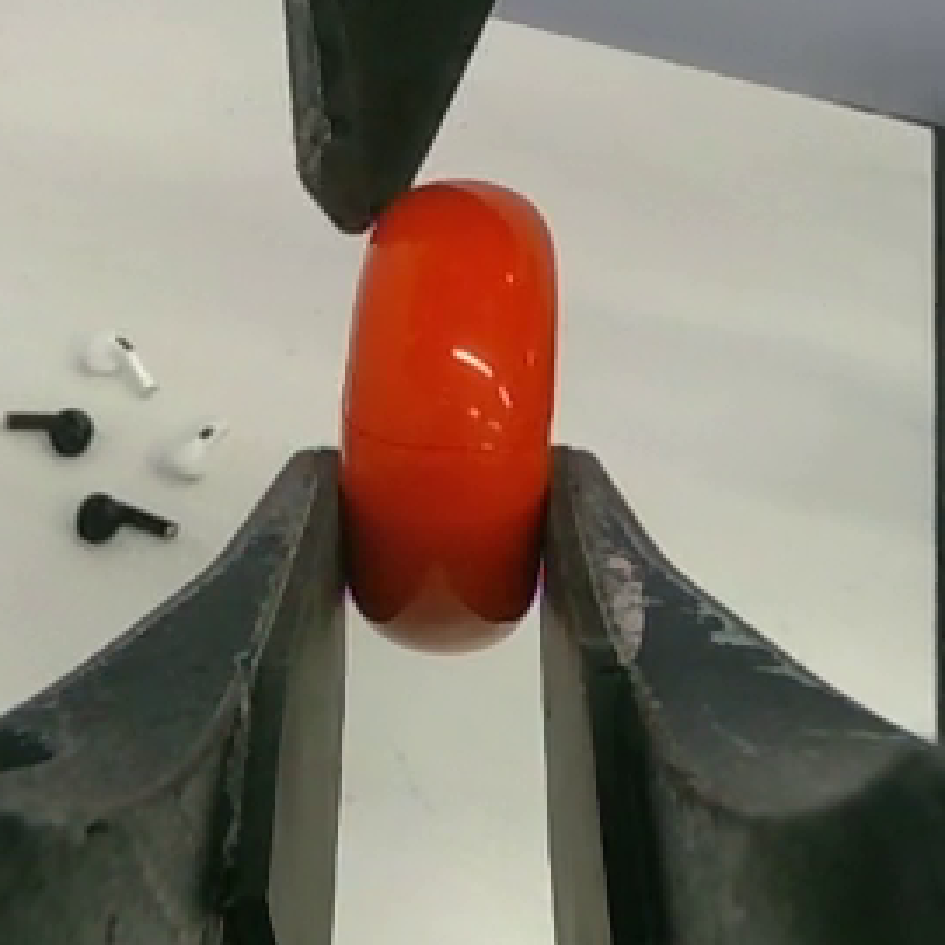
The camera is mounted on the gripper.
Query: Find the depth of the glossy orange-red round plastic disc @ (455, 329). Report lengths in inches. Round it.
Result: 5in
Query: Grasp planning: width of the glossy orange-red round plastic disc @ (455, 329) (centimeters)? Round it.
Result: 2cm
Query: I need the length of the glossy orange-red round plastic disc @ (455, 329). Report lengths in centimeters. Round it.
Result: 5cm
